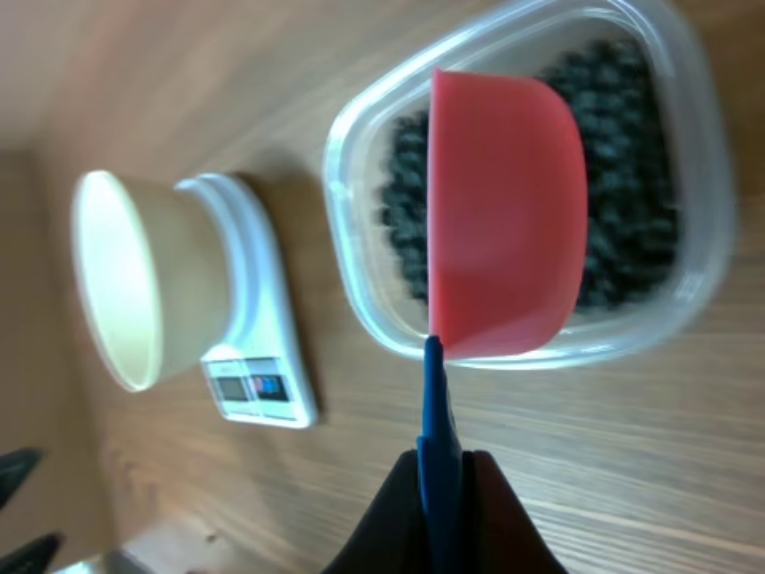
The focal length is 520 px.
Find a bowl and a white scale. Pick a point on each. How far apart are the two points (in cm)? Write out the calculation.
Bowl: at (512, 42), depth ≈ 17.6 cm
White scale: at (254, 369), depth ≈ 43.5 cm
Offset across the image ≈ 24.1 cm
Depth offset = 43.5 - 17.6 = 25.9 cm
Straight-line distance = sqrt(offset across the image^2 + depth offset^2) = sqrt(24.1^2 + 25.9^2) = 35.4 cm
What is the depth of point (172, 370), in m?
0.377
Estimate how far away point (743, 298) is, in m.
0.199
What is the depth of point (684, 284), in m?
0.143
